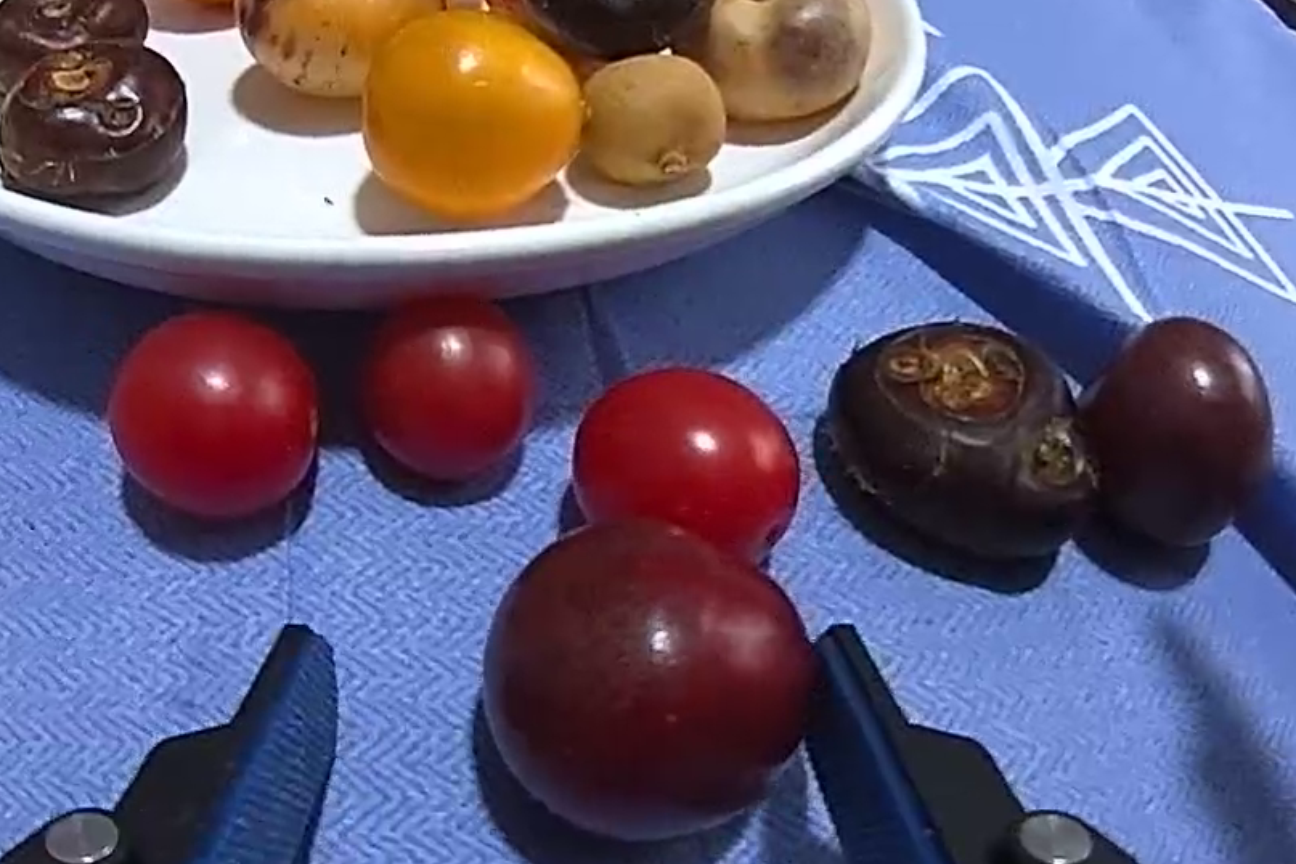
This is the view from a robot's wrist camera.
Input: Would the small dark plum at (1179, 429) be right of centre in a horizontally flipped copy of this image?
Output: no
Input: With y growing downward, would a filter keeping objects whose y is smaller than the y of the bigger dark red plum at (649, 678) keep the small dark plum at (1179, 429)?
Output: yes
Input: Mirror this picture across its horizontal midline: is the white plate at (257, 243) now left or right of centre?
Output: left
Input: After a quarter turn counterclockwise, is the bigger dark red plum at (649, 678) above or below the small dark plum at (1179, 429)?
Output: below
